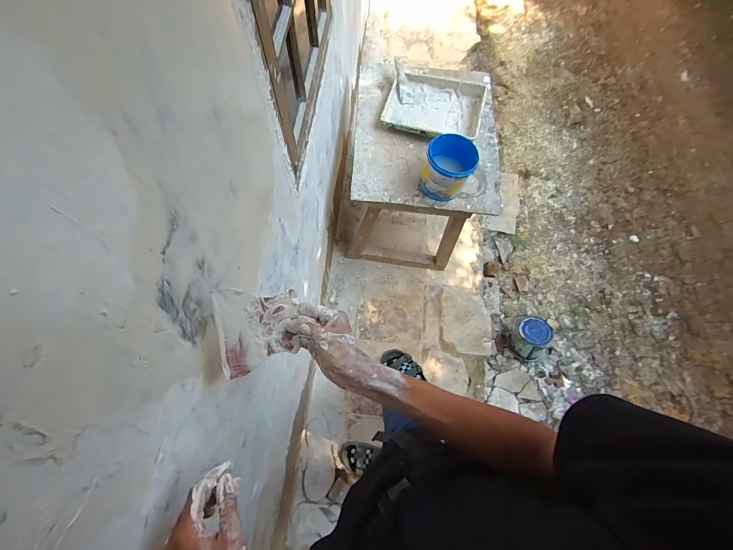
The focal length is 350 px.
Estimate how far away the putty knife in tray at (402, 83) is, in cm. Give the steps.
Edge pixels: (395, 57), (407, 104)
Physical span ≈ 18.9 cm
Apparent span = √((407 - 395)² + (104 - 57)²) = 49 px
Depth = focal length · physical span / apparent span = 350 · 18.9 / 49 = 135.0 cm
